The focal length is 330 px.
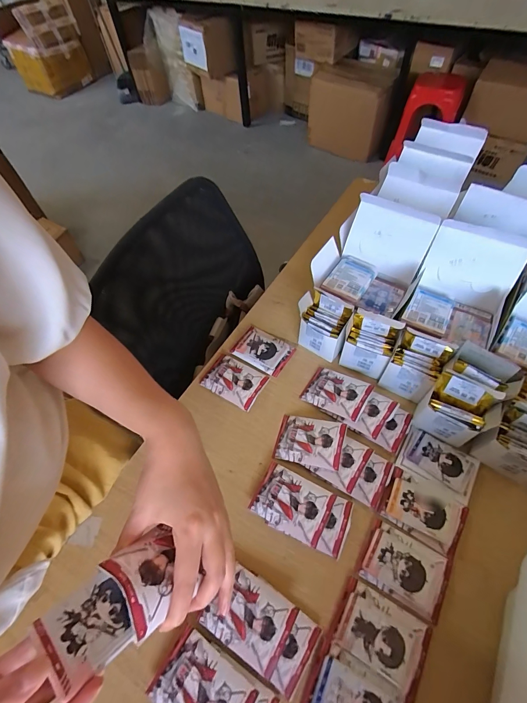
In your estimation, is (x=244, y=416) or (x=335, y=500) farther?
(x=244, y=416)

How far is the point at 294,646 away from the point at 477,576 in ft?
0.779

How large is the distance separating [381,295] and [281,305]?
20.5cm

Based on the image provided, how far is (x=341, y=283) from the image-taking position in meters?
0.565

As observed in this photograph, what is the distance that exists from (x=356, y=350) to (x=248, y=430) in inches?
8.70

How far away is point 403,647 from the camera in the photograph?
37.0cm

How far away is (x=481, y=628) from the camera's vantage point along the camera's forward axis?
0.374 meters

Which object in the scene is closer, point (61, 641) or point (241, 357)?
point (61, 641)

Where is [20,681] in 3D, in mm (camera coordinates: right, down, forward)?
(-149, 202, 201)

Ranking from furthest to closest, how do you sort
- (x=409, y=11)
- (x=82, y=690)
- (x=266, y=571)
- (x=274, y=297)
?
(x=409, y=11) → (x=274, y=297) → (x=266, y=571) → (x=82, y=690)

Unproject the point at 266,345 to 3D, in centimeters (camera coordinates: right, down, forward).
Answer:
(0.5, -1.1, 61.0)

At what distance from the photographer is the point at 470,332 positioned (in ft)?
1.736

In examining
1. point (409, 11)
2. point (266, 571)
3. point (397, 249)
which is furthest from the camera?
point (409, 11)

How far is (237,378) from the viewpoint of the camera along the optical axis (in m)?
0.577

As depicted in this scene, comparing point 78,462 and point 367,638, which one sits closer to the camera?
point 367,638

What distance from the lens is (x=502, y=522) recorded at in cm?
44.9

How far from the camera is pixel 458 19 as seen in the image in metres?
1.849

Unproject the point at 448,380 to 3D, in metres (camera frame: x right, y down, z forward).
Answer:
(0.261, 0.041, 0.463)

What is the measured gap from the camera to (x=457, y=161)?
0.651 metres

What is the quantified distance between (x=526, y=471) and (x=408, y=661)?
0.277 m

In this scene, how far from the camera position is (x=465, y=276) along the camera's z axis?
1.761 ft

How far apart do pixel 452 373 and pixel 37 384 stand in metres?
0.527

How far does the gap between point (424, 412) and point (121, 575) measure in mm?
424
